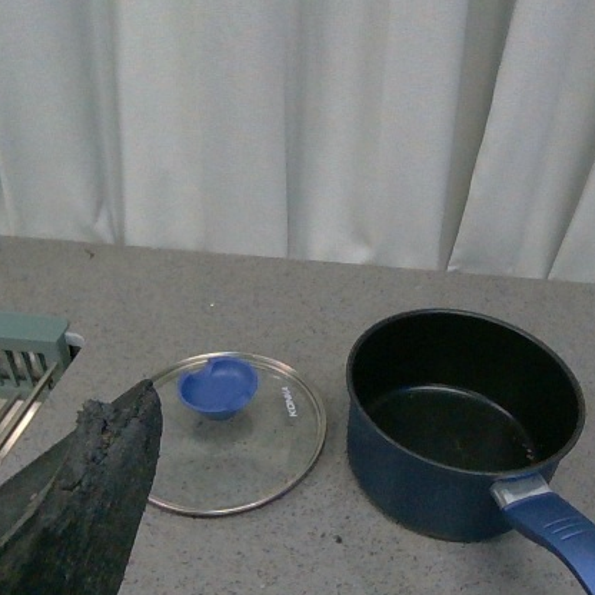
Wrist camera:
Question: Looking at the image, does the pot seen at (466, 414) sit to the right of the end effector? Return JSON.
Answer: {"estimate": true}

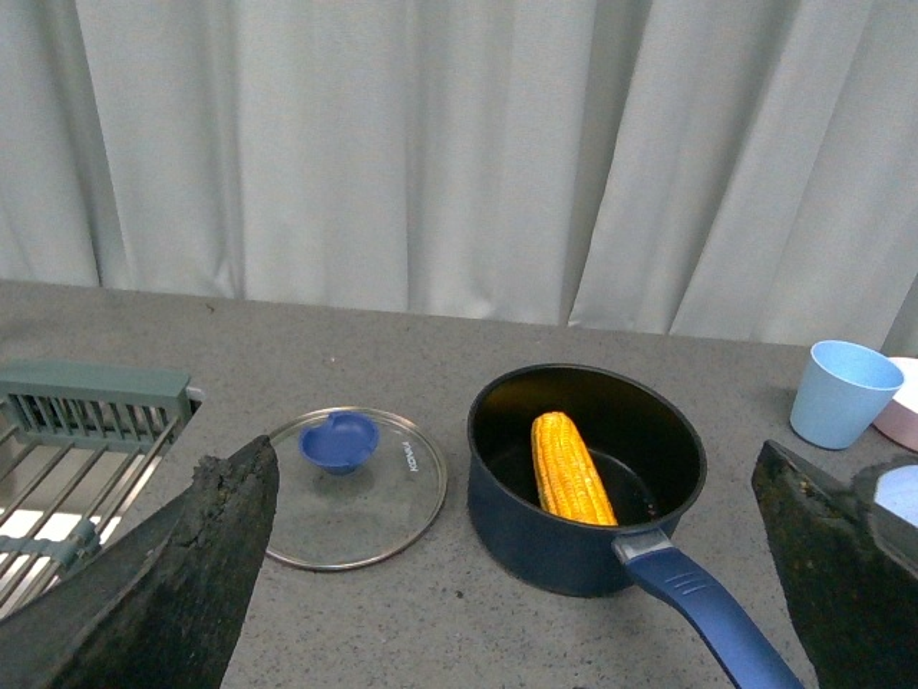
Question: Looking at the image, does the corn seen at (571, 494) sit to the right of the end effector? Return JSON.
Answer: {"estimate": true}

